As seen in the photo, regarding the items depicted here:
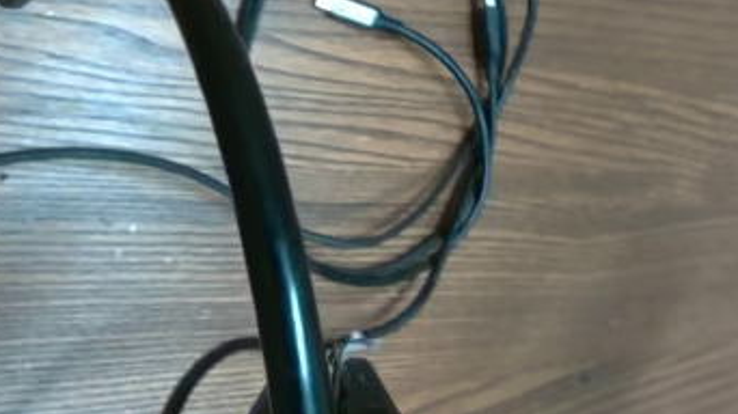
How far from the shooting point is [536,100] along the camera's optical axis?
38.1 centimetres

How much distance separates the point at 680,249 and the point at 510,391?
15.7 centimetres

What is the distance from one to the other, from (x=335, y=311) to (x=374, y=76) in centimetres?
11.0

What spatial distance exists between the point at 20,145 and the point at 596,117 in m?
0.304

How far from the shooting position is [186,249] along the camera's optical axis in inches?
11.27

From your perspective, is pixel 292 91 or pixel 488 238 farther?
pixel 488 238

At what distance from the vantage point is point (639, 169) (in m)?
0.429

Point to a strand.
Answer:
[490, 83]

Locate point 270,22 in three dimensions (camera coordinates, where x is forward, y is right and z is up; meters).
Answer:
(0.297, -0.043, 0.080)

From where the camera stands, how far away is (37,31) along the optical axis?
0.249m

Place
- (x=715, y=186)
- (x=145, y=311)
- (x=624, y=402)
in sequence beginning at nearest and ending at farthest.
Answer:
1. (x=145, y=311)
2. (x=624, y=402)
3. (x=715, y=186)

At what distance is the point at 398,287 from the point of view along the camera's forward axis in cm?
34.3

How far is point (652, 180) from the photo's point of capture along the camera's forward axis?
0.435 meters

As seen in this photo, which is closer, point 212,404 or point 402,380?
point 212,404

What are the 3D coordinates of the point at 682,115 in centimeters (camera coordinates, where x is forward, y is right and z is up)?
(44.7, 19.7, 5.8)

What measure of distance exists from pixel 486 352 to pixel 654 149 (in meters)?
0.170

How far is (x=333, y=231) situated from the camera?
321 mm

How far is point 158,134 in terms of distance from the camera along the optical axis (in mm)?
276
